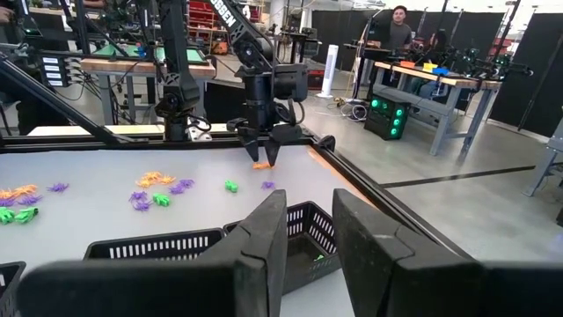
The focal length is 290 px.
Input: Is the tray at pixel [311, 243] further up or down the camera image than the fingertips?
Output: down
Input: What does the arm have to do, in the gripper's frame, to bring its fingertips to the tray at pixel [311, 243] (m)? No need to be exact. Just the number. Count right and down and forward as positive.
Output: 0.04, 0.23, 0.28
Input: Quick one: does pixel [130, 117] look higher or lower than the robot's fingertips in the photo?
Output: higher
